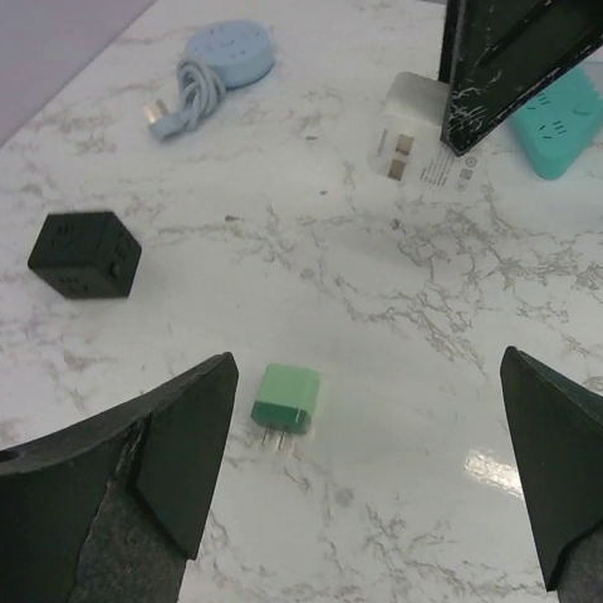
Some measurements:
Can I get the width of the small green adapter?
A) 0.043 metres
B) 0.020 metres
A
